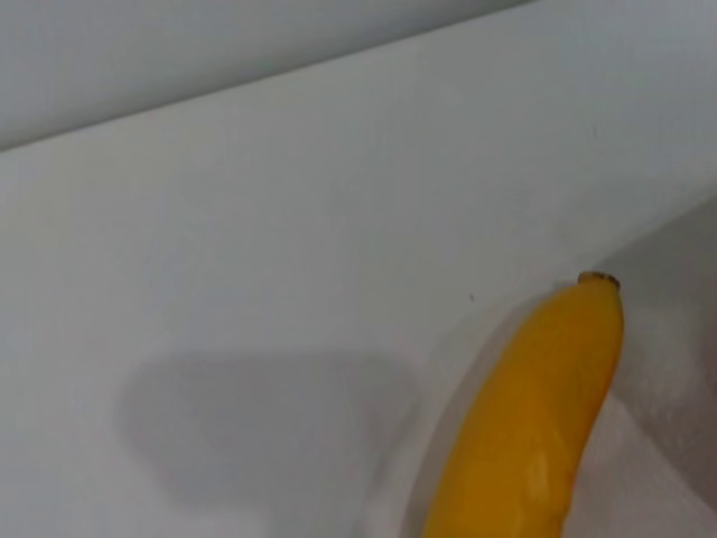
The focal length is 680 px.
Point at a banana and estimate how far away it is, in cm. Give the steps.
Pixel: (511, 467)
Edge pixels: (479, 394), (589, 430)
Span in pixels = √((589 − 479)² + (430 − 394)²) = 116 px
Actual span ≈ 3.8 cm
Distance = focal length × actual span / span in pixels = 680 × 3.8 / 116 = 22.3 cm
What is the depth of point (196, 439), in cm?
27.4
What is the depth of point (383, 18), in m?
0.37
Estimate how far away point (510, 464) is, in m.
0.22
